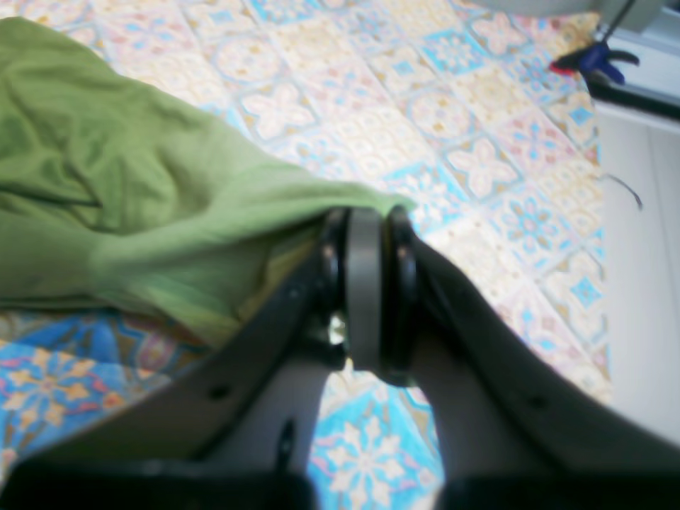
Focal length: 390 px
The distance from the camera to pixel (112,380) is thirty-one centimetres.
Between pixel (263,329) and pixel (574,160), the one that comes first in depth is pixel (263,329).
Between pixel (112,380) and pixel (618,181), the distance is fifty-seven centimetres.
Relative to the camera, pixel (178,44) sits at a depth of forty-eight centimetres.
From the lens, pixel (618,181) is about forty-five centimetres away.
Straight-line distance, pixel (605,92) to pixel (178,44): fifty-seven centimetres.
Depth-wise, of pixel (605,92) and pixel (499,285), the nearer is pixel (499,285).
